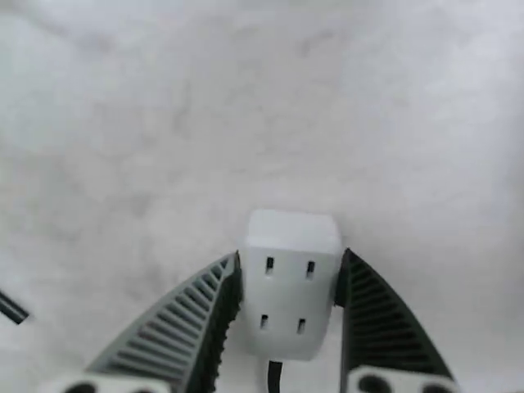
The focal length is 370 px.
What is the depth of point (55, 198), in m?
0.125
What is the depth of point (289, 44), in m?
0.104
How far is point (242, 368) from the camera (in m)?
0.152
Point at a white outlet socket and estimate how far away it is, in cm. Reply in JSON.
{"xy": [289, 282], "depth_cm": 11.0}
